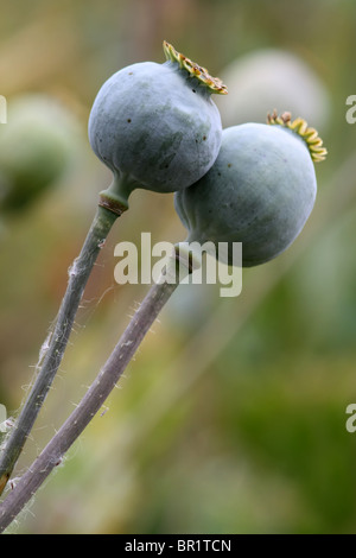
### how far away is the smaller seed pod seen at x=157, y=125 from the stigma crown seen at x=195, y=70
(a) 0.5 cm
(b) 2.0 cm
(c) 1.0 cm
(b) 2.0 cm

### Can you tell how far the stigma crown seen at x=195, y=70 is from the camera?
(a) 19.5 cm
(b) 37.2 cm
(b) 37.2 cm

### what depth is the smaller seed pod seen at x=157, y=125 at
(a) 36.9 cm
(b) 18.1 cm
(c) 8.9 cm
(a) 36.9 cm

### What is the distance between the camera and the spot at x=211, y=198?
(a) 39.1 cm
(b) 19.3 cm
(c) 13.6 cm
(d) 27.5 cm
(a) 39.1 cm

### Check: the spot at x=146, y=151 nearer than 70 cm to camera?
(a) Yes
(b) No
(a) Yes

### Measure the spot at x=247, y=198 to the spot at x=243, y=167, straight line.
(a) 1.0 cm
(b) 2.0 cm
(a) 1.0 cm

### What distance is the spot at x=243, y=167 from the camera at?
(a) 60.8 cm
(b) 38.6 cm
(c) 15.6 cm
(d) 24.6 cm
(b) 38.6 cm

